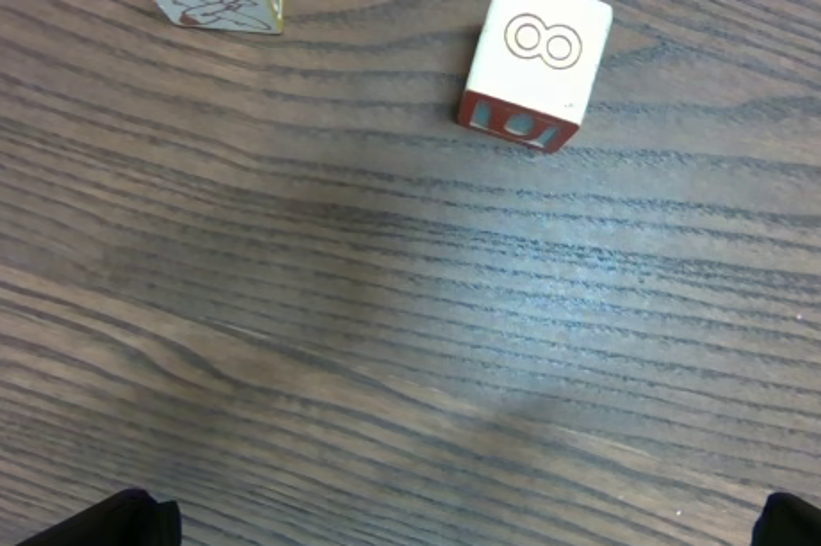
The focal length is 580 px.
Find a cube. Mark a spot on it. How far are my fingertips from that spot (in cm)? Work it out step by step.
Where the fingertips would meet: at (438, 526), depth ≈ 9.5 cm
Cube: at (542, 41), depth ≈ 14.2 cm
Forward = object depth − fingertip depth = 14.2 − 9.5 = 4.7 cm
Right of the fingertips ≈ 2.5 cm
Down from the fingertips ≈ -10.3 cm
Straight-line distance = √(forward² + right² + down²) = √(4.7² + 2.5² + (-10.3)²) = 11.6 cm
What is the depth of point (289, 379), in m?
0.170
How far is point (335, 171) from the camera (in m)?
0.169
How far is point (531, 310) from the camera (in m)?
0.174
